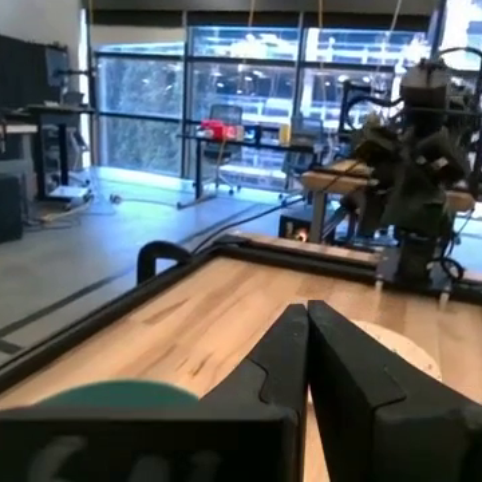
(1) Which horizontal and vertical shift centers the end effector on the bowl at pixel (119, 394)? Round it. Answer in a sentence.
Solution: To aim the arm at the bowl at pixel (119, 394), jog it 5 in to the left and 6 in down.
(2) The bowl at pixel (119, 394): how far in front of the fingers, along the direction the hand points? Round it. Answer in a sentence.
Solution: Looking down the gripper's axis, the fingertips are behind the bowl at pixel (119, 394) by 7 in.
